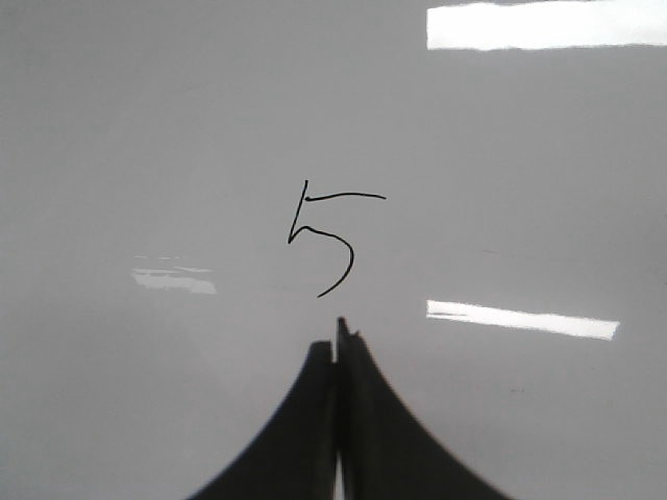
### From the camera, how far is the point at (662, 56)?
I'd say 38.7 cm.

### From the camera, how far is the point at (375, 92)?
I'd say 43.7 cm.

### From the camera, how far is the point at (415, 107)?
I'd say 42.6 cm.

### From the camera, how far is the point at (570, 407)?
I'd say 35.5 cm.

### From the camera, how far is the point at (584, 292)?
I'd say 36.9 cm.

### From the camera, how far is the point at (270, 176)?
I'd say 45.0 cm.

